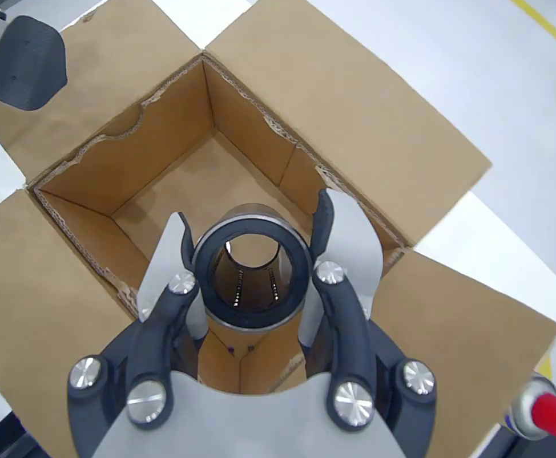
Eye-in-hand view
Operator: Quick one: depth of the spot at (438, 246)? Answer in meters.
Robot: The spot at (438, 246) lies at roughly 0.444m from the camera.
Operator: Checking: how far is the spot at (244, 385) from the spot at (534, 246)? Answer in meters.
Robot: The spot at (534, 246) lies at a distance from the spot at (244, 385) of about 1.477m.
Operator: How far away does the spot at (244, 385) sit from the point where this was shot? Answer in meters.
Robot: Seen from the camera, the spot at (244, 385) lies at a depth of 0.287m.
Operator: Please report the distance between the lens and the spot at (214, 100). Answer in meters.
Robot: In this image, the depth of the spot at (214, 100) is roughly 0.346m.
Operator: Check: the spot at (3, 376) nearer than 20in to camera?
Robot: yes
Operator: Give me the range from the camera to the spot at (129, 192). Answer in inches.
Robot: From the lens, the spot at (129, 192) is about 14.9in away.
